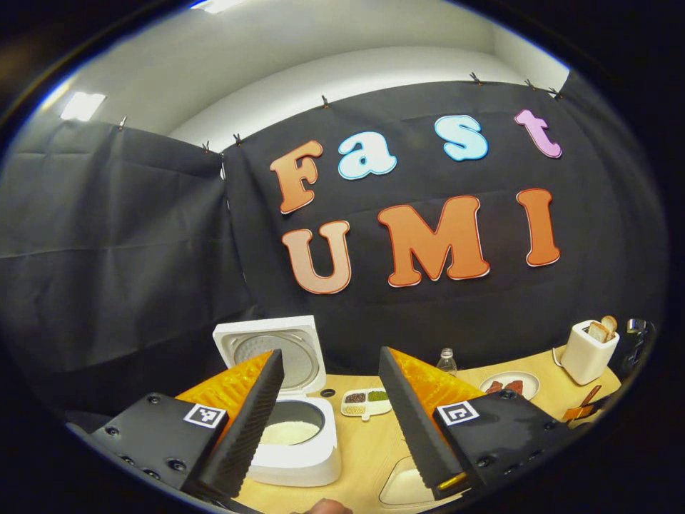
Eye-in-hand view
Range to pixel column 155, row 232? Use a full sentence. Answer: From where the picture was taken, pixel column 155, row 232 is about 25.8 in away.
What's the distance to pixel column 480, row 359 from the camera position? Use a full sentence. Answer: The range from the camera to pixel column 480, row 359 is 25.3 in.
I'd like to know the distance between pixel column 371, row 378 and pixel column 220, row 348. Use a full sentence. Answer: In the real scene, pixel column 371, row 378 and pixel column 220, row 348 are separated by 23.3 in, point to point.
